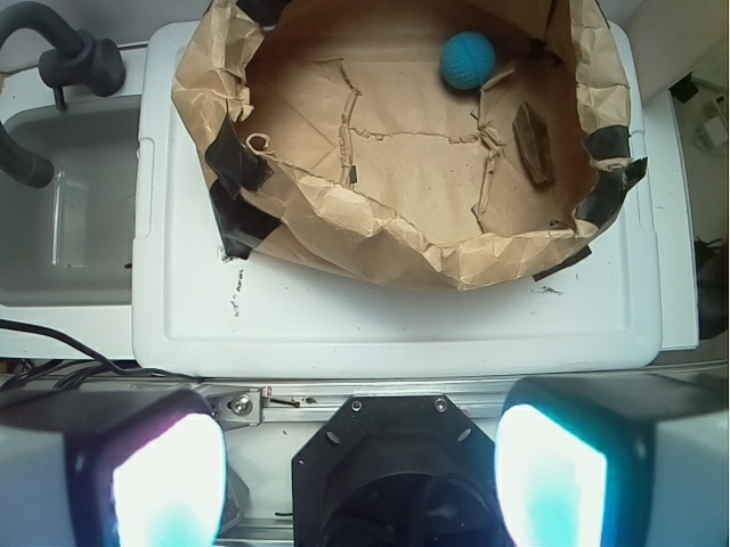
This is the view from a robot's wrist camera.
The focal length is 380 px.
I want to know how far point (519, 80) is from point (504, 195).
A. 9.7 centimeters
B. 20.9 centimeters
A. 9.7 centimeters

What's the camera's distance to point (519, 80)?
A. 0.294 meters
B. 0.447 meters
A. 0.294 meters

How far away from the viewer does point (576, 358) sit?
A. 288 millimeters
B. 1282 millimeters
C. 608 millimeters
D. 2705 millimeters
A. 288 millimeters

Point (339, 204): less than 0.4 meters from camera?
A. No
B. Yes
B. Yes

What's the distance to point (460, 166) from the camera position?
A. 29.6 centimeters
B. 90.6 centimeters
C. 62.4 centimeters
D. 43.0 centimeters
A. 29.6 centimeters

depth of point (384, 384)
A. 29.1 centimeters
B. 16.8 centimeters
A. 29.1 centimeters

